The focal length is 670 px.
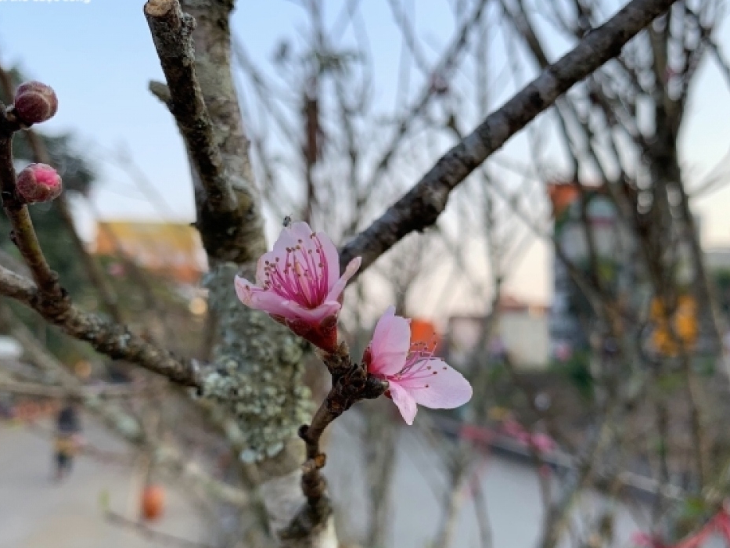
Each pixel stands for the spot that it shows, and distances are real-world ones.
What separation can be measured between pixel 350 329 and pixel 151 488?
5700 millimetres

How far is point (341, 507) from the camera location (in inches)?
108

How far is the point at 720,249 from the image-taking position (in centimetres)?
353

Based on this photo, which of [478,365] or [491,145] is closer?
[491,145]

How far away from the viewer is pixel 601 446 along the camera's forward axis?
1833mm

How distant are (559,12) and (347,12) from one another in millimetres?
909

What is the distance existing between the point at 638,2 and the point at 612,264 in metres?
2.30

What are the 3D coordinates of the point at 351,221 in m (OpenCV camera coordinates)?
(-0.05, -0.18, 2.34)

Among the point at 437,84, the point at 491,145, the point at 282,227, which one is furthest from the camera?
the point at 437,84

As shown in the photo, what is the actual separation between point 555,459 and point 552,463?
3.04 feet

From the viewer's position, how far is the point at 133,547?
6.62 metres

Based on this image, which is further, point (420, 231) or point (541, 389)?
point (541, 389)

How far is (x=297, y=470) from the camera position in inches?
29.3

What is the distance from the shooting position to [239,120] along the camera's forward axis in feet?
2.44

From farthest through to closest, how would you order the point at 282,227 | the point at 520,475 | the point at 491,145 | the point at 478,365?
the point at 520,475, the point at 478,365, the point at 491,145, the point at 282,227

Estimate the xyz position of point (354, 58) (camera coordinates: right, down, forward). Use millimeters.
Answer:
(-34, -736, 2338)

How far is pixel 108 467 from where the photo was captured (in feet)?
34.5

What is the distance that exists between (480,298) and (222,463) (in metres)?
3.02

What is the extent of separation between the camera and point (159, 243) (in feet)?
14.7

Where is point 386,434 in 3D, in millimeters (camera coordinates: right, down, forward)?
(84, 633, 2631)

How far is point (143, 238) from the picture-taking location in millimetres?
3941

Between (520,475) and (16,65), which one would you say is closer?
(16,65)

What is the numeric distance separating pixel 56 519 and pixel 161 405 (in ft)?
16.4
